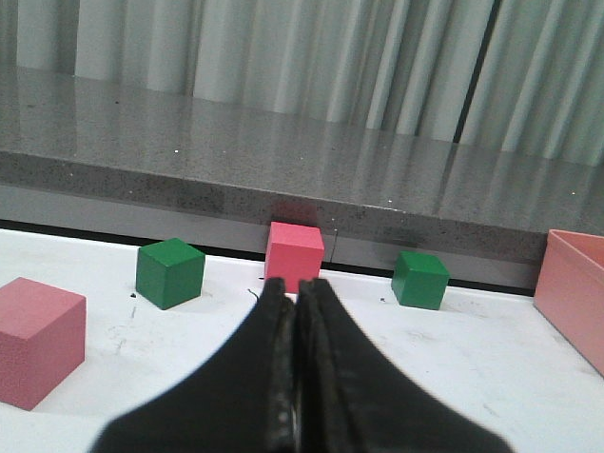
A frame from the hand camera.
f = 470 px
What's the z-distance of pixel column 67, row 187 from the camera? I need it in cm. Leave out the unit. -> 55.3
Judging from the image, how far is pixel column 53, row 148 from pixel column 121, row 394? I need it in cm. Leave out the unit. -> 34.3
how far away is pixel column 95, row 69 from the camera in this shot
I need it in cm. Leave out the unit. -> 109.4
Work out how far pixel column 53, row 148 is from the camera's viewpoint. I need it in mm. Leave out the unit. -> 565
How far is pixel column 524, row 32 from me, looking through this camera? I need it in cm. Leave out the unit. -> 113.3
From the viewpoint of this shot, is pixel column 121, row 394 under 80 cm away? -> Yes.
